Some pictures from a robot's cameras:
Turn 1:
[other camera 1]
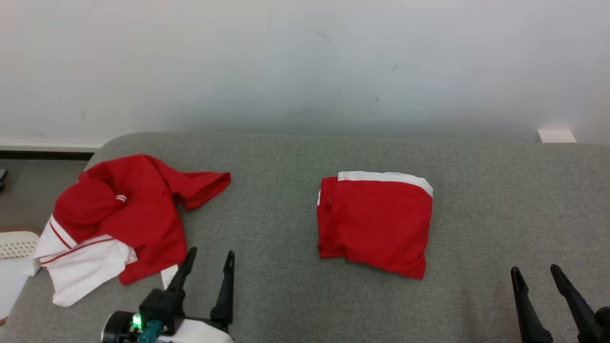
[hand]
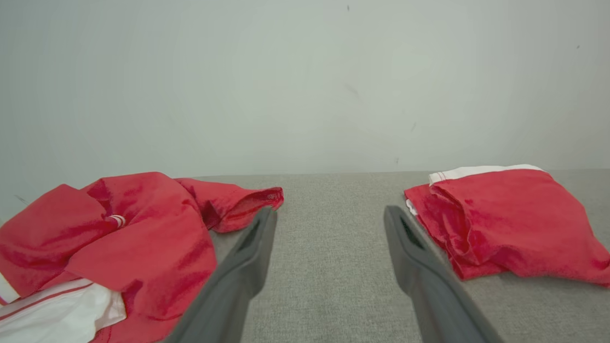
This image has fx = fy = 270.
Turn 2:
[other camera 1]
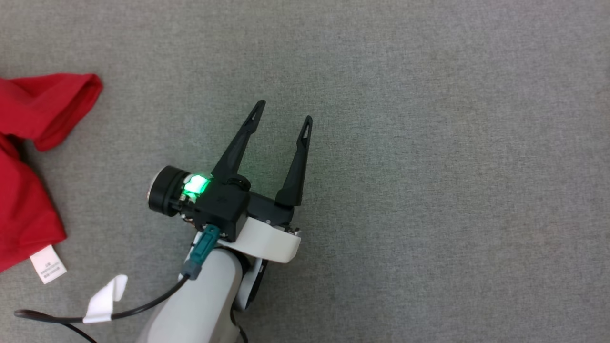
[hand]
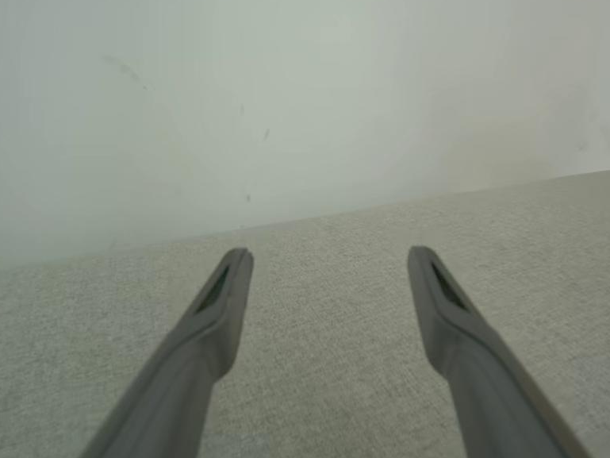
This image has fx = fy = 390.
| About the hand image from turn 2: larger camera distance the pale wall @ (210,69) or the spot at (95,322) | pale wall @ (210,69) |
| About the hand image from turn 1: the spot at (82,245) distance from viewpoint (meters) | 0.248 |
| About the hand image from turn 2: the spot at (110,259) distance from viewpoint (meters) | 0.248 |
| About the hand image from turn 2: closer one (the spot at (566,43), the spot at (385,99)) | spot at (385,99) |
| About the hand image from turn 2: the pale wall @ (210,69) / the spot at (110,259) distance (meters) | 0.291 |
